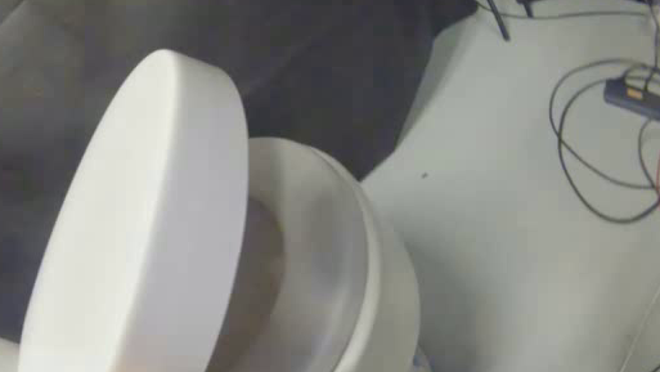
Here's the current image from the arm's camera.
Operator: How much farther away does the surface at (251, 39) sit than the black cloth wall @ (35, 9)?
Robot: 179 mm
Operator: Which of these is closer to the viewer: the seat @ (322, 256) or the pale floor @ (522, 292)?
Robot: the seat
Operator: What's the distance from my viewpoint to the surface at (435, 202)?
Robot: 752 mm
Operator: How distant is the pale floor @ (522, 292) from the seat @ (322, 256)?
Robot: 434 mm
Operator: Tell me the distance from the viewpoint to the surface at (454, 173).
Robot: 769 mm
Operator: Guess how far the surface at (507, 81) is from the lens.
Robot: 820 mm
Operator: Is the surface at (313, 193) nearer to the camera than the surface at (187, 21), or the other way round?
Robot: the surface at (313, 193)
